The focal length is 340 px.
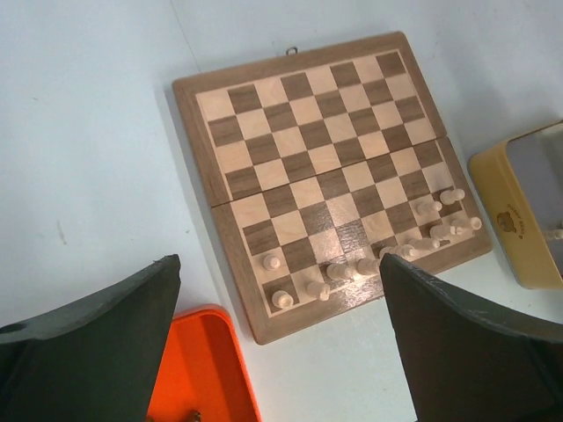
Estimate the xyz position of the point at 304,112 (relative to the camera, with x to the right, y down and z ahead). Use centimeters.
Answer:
(2.2, -11.0, 37.7)

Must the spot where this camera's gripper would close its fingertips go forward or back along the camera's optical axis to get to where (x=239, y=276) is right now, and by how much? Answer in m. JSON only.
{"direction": "forward", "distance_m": 0.186}

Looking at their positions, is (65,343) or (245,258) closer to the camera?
(65,343)

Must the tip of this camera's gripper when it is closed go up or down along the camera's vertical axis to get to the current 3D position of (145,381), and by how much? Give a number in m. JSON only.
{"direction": "down", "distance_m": 0.037}

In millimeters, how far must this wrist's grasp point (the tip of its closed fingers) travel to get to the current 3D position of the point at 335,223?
219

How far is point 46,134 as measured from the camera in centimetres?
34.8

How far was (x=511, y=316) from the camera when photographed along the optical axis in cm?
7.8

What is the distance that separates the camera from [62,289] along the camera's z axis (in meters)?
0.328

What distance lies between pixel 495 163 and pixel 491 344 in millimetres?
384

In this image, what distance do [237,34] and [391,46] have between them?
0.605ft

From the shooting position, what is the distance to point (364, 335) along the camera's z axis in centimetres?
37.1

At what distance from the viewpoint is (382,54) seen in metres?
0.408

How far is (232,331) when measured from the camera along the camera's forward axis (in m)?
0.296

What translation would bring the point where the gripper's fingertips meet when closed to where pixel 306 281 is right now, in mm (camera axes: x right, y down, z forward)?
(24, 51, 197)

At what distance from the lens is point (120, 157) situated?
35.8 centimetres

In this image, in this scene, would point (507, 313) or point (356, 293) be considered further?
point (356, 293)

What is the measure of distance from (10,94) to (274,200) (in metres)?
0.290

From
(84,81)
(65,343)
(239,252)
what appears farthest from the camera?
(84,81)

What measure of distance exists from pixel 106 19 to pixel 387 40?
326 millimetres

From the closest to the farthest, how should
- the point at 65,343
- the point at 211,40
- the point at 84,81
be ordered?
the point at 65,343
the point at 84,81
the point at 211,40

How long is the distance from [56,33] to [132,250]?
250 millimetres

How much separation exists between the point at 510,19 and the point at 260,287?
0.513 m

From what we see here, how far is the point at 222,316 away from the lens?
0.296 m

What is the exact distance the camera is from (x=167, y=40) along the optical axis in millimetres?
388

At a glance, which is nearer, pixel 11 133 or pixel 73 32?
pixel 11 133

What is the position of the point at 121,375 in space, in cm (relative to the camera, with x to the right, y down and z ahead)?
(-4.5, 4.5, 9.4)

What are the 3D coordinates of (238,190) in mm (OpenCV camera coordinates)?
(-46, -24, 350)
